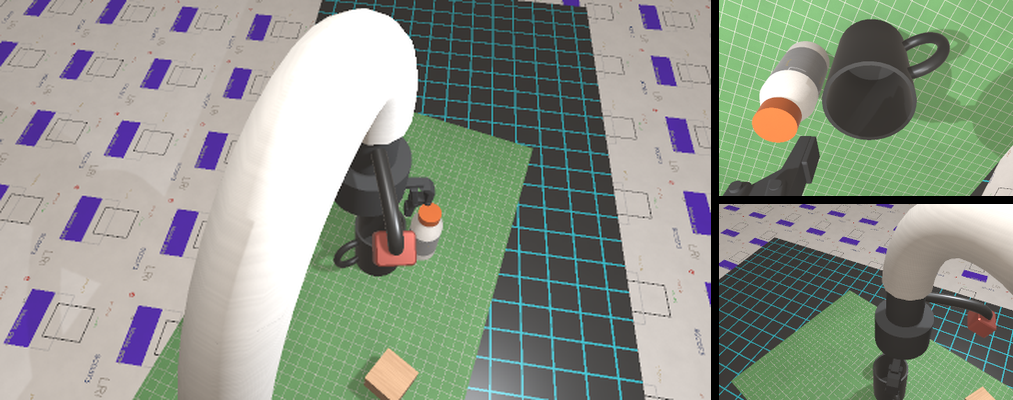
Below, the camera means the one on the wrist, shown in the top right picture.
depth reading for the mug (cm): 28
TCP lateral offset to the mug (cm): left: 3
